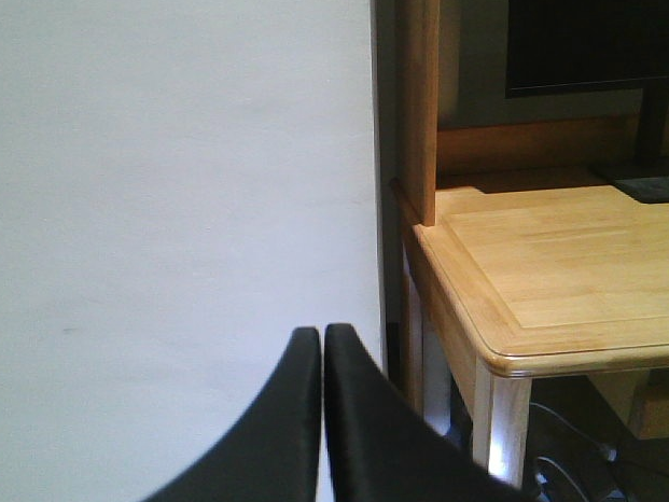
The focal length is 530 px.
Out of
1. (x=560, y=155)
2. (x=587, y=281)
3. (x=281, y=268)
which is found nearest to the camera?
(x=587, y=281)

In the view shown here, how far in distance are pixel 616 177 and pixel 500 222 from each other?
0.262 m

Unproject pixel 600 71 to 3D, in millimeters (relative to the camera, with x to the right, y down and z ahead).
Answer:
(376, -254, 763)

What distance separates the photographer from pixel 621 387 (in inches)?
21.31

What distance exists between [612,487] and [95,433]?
3.439 feet

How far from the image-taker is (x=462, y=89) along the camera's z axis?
96.7cm

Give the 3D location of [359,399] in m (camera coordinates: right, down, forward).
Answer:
(0.004, 0.024, 0.087)

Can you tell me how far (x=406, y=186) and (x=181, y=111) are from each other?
369 millimetres

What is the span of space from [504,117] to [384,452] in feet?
3.278

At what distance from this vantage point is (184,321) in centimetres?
81.7

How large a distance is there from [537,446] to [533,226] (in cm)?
73.0

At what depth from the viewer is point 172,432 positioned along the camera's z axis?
90.4cm

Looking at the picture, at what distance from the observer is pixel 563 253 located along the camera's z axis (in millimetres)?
639

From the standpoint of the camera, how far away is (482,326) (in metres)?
0.518

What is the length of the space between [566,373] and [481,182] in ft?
1.587

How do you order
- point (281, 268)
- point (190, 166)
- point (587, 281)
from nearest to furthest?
point (587, 281)
point (190, 166)
point (281, 268)

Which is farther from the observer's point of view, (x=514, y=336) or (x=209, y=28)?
(x=209, y=28)

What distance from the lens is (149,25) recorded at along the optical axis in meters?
0.642

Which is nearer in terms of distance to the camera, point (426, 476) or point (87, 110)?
point (426, 476)

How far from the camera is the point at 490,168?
3.151 feet

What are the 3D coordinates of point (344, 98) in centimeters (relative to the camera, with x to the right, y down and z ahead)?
(1.3, -19.8, 68.6)

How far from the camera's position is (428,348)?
0.880 m

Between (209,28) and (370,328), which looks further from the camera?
(370,328)
